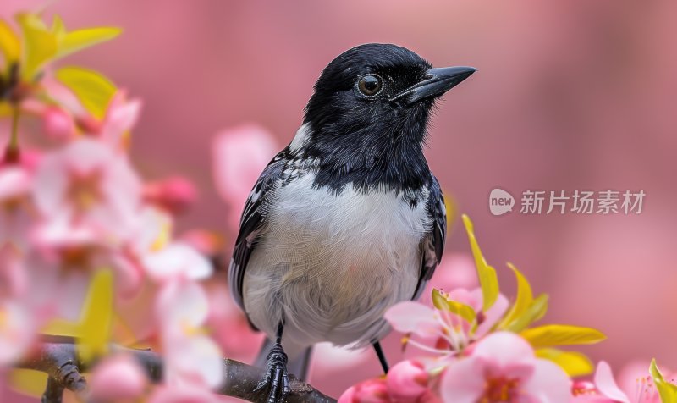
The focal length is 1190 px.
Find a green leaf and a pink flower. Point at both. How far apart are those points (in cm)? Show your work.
Green leaf: pixel (482, 269), depth ≈ 30.7 cm
Pink flower: pixel (444, 322), depth ≈ 31.8 cm
Offset across the image ≈ 1.7 cm
Depth offset = 31.8 − 30.7 = 1.1 cm
Total distance = √(offset across the image² + depth offset²) = √(1.7² + 1.1²) = 2.0 cm
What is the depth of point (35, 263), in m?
0.268
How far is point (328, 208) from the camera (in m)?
0.397
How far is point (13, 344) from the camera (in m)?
0.264
